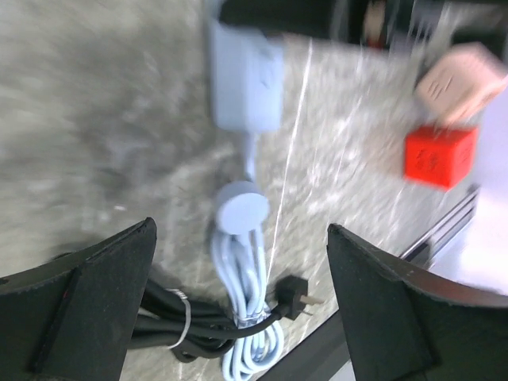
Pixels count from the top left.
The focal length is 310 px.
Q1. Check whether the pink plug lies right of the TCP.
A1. yep

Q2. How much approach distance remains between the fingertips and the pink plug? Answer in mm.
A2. 211

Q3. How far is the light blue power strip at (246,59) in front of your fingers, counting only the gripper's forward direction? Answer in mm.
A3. 84

